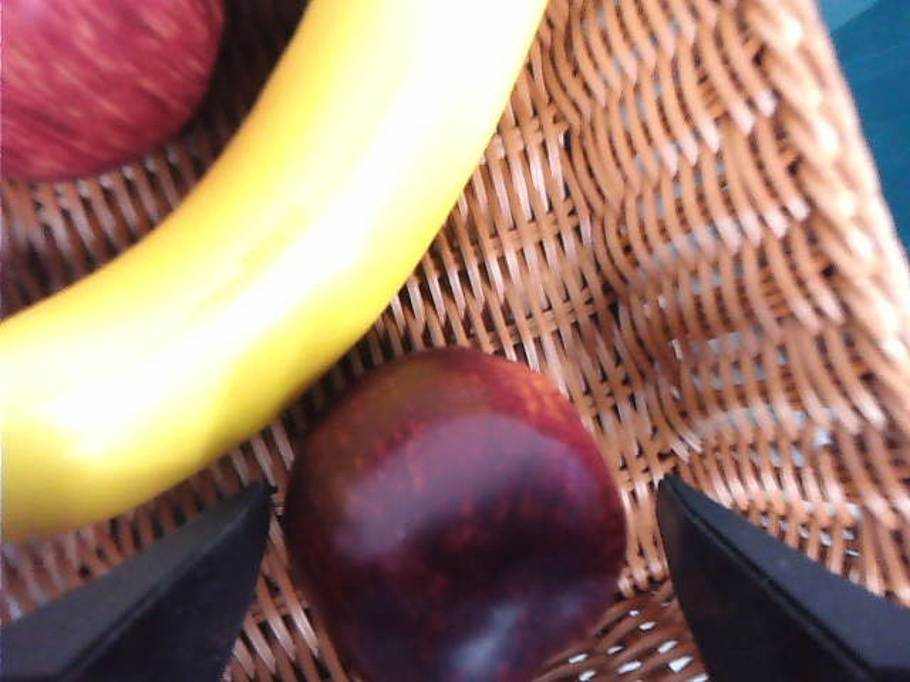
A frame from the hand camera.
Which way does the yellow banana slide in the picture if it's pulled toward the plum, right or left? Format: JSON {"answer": "right"}
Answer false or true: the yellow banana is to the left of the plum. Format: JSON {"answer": "true"}
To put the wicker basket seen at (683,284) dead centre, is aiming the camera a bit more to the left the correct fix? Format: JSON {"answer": "no"}
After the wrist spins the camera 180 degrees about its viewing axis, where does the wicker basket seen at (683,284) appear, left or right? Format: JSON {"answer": "left"}
